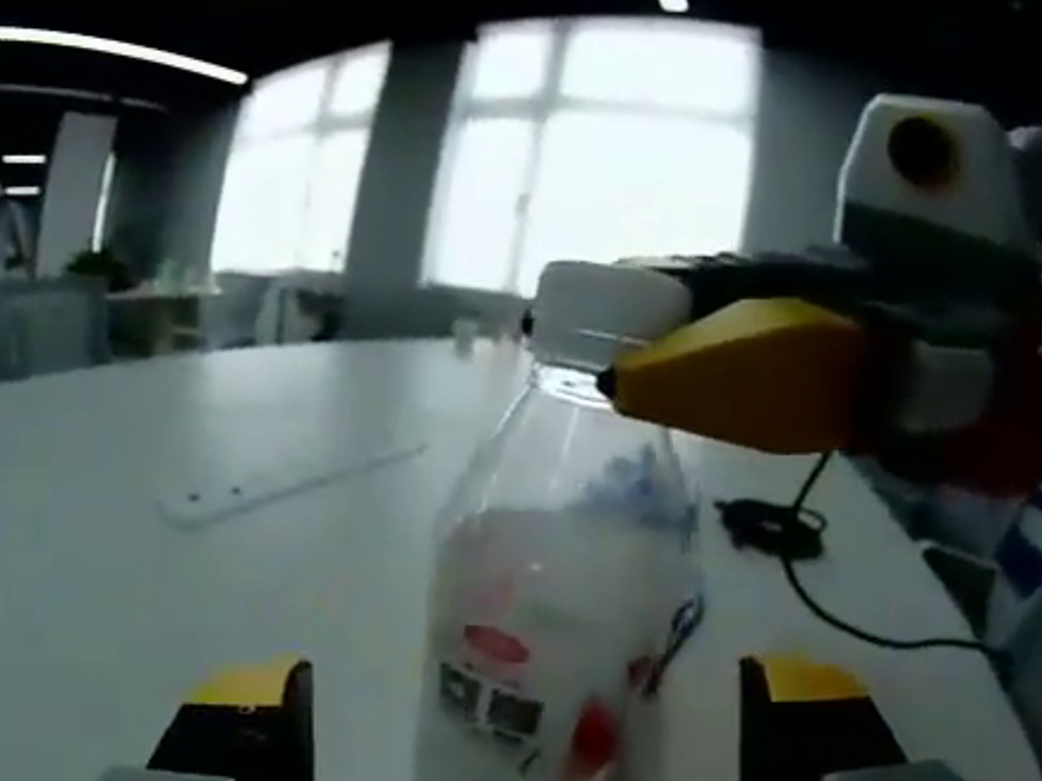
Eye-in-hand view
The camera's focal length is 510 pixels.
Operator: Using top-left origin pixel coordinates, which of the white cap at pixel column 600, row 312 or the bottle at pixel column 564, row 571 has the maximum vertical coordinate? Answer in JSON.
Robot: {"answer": "the bottle"}
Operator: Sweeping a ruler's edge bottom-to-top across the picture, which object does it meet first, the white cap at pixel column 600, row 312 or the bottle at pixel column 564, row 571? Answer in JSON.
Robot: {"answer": "the bottle"}
